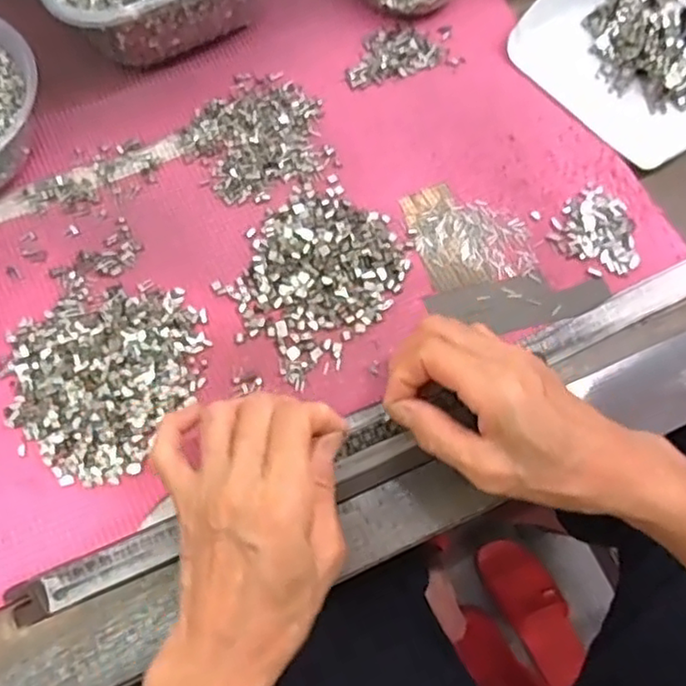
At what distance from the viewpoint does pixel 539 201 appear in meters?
0.44

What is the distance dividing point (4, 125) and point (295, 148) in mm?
178

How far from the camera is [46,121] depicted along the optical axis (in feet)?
1.42

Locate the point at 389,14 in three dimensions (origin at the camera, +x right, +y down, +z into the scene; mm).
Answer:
(35, -246, 482)

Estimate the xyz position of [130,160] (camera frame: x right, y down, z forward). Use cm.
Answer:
(-14.2, -12.2, 43.1)

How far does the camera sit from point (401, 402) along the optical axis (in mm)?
345

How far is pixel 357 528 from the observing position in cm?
37.3

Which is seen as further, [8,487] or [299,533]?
[8,487]

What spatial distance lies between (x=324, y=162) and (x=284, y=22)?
0.419ft

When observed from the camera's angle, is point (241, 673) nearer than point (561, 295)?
Yes

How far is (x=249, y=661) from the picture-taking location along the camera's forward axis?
286mm

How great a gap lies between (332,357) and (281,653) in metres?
0.16

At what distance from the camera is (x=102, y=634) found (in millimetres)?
347

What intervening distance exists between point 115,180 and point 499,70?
0.28 meters

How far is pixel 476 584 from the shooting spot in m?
1.03

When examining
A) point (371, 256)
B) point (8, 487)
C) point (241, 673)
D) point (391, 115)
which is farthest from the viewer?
point (391, 115)

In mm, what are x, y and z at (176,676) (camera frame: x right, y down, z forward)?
(-72, 144, 291)

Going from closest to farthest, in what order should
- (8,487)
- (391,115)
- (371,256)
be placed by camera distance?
(8,487) → (371,256) → (391,115)

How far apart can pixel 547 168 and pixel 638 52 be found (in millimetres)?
120

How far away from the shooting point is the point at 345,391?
389 millimetres

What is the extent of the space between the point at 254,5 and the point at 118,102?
131mm

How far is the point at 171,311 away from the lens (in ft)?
1.29
